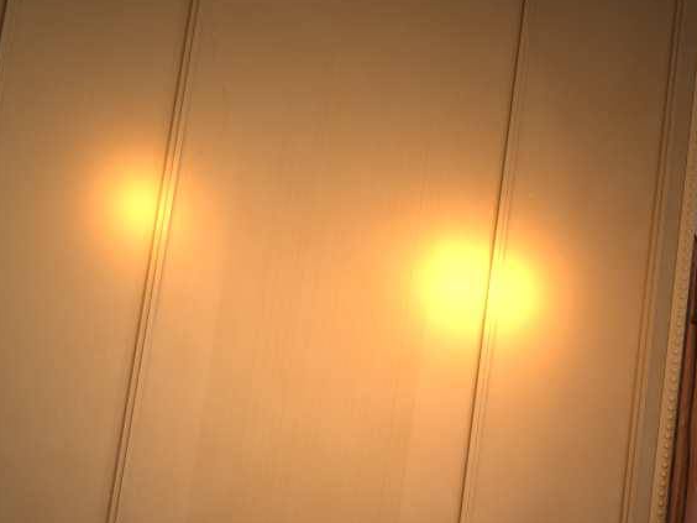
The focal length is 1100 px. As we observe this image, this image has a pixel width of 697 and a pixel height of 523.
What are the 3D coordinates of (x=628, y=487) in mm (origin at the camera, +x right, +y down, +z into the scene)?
(1125, 905, 4320)

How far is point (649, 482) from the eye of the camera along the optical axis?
4.34 metres

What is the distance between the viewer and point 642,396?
4.40m

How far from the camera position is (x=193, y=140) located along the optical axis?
4071 millimetres

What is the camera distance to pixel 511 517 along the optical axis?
428 centimetres

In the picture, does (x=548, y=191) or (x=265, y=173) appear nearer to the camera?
(x=265, y=173)

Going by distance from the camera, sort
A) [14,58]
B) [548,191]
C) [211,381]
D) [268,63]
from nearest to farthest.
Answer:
[14,58]
[211,381]
[268,63]
[548,191]

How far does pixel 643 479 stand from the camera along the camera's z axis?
14.2 feet

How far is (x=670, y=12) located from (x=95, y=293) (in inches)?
107

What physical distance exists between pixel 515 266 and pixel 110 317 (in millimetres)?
1662

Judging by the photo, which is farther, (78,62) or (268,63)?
(268,63)

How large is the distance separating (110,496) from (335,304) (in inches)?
44.5

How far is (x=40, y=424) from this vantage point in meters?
3.61

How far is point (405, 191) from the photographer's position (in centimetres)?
443

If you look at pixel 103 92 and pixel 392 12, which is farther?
pixel 392 12

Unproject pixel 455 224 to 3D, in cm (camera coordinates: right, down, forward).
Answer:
(43, -15, 446)

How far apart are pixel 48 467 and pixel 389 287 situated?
58.6 inches

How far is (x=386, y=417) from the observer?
4.24 meters

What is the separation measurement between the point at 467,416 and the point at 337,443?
0.55m

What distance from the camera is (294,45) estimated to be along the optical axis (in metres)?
4.34

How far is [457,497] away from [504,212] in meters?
1.17

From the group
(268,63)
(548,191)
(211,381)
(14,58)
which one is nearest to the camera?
(14,58)

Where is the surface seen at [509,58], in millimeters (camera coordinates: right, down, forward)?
(670, -834, 4656)
